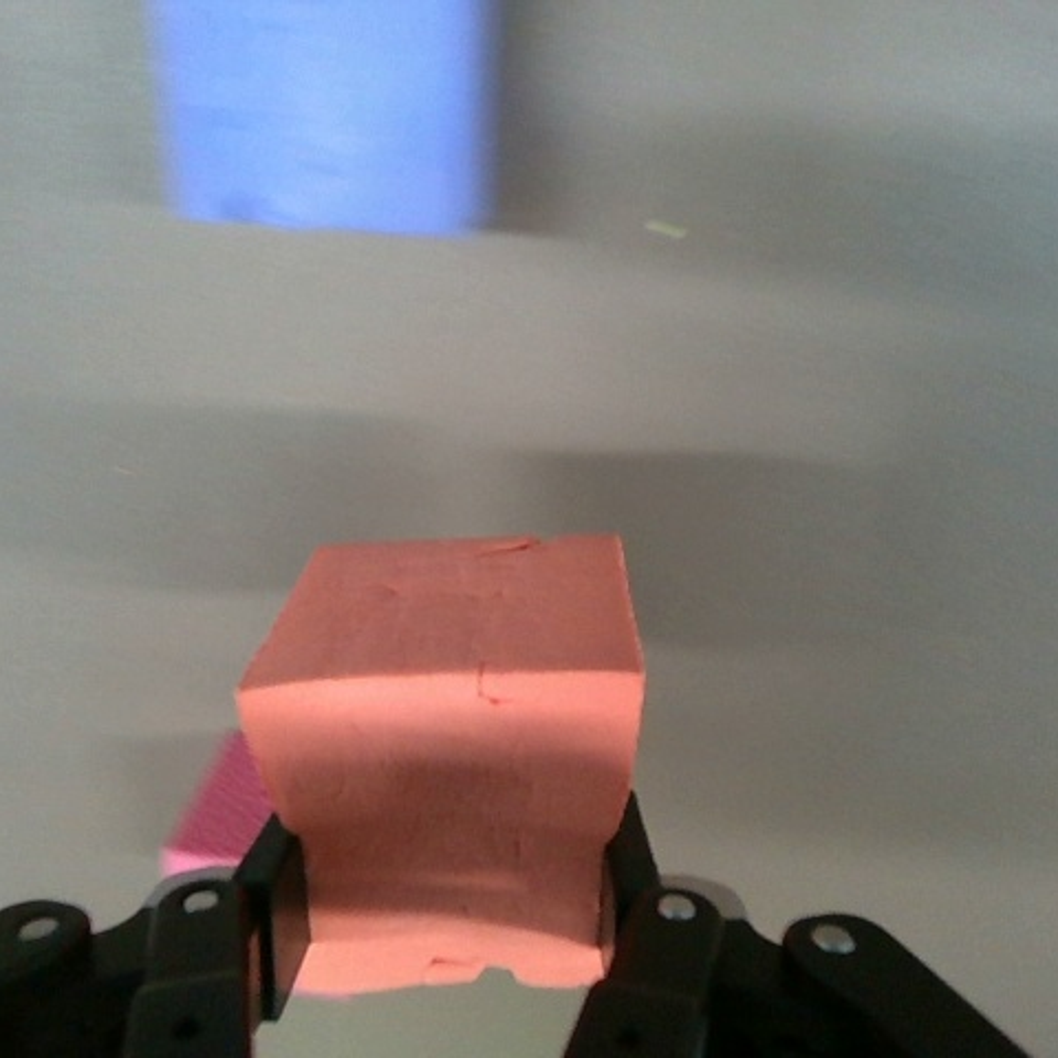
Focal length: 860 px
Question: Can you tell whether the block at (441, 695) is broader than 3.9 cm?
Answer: yes

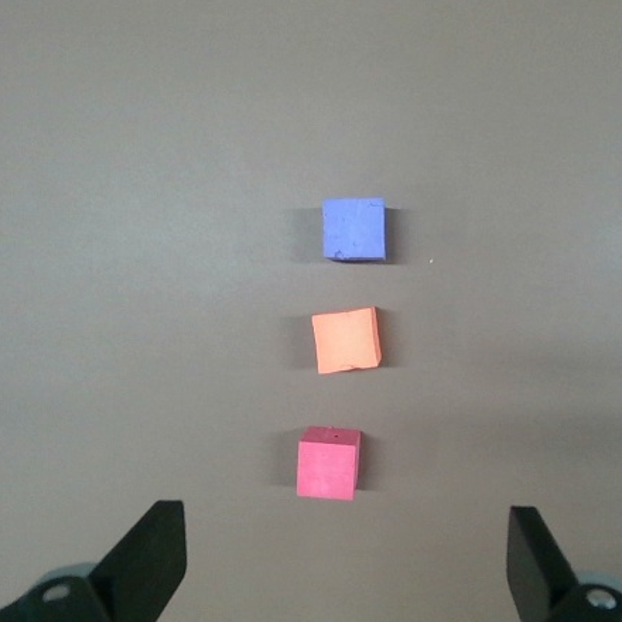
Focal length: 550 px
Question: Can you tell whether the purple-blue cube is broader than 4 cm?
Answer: yes

